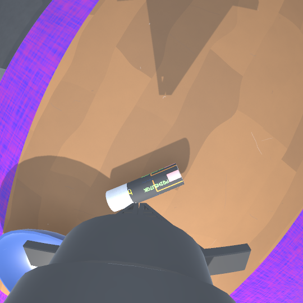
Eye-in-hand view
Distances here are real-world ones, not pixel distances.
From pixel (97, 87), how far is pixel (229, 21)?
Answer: 14.6 cm
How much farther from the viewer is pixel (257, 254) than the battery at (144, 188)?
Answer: 4.0 cm
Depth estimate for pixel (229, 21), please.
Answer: 16.0 cm
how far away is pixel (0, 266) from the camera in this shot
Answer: 17.2 cm
